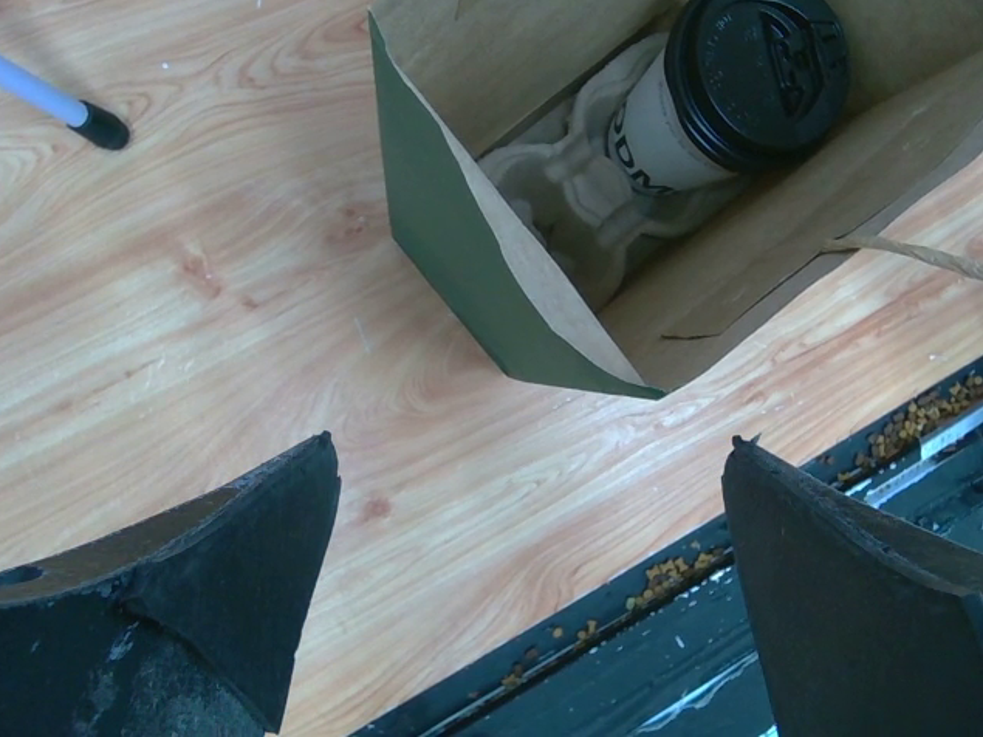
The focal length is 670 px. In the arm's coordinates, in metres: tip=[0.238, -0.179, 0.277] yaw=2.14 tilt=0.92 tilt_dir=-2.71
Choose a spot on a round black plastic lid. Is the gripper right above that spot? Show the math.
Round black plastic lid: at (754, 47)
Going straight down, the gripper lands at: (450, 405)
Error right in the image ≈ 0.123 m
Error up in the image ≈ 0.166 m
Image right, in the arm's axes = (cos(yaw), sin(yaw)) = (cos(2.14), sin(2.14)) = (-0.539, 0.842)
Image up, in the arm's axes = (-sin(yaw), cos(yaw)) = (-0.842, -0.539)
Move = error right × image right + error up × image up = 0.123 × (-0.539, 0.842) + 0.166 × (-0.842, -0.539) = (-0.206, 0.014) m
Goal = tip + move = (0.238, -0.179) + (-0.206, 0.014) = (0.032, -0.165) m
Length of the move = √((-0.206)² + 0.014²) = 0.206 m
Lined up (within 0.02 m)? 0.206 ≥ 0.02, so no
